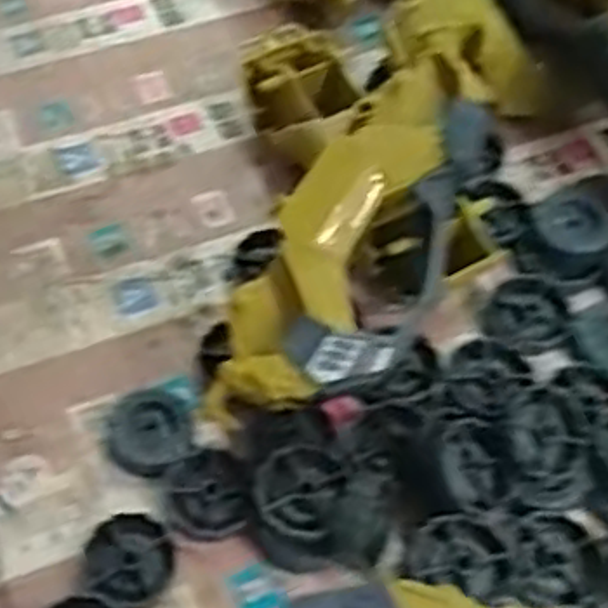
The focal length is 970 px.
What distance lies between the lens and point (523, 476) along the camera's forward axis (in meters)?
0.410

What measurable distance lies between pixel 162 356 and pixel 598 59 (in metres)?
0.243

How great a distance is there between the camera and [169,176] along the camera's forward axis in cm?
51.3

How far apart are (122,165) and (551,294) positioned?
0.748 ft

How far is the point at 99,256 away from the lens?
47.7 cm

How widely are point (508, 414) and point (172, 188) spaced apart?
212mm

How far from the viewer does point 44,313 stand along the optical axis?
456mm

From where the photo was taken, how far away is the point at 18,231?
0.483m

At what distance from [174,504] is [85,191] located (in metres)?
0.184

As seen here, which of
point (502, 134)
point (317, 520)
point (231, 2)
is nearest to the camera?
point (317, 520)

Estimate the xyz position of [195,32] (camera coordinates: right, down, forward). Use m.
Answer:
(-0.065, -0.161, 0.579)

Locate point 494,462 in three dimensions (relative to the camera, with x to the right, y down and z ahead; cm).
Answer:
(7.7, 6.5, 40.4)

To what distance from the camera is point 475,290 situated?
1.564ft

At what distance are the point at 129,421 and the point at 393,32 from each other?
0.241 meters

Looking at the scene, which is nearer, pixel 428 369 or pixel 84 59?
pixel 428 369

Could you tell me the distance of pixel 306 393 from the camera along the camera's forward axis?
0.378 metres

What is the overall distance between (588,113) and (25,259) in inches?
12.24

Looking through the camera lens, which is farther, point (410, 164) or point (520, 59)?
point (520, 59)

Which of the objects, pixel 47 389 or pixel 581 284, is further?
pixel 581 284

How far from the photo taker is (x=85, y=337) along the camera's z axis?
452 millimetres

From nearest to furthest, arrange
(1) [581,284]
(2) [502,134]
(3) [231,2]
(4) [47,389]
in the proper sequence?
(4) [47,389] → (1) [581,284] → (2) [502,134] → (3) [231,2]

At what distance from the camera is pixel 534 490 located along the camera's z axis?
0.411m

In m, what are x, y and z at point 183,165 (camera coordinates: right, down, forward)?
(-0.065, -0.074, 0.518)
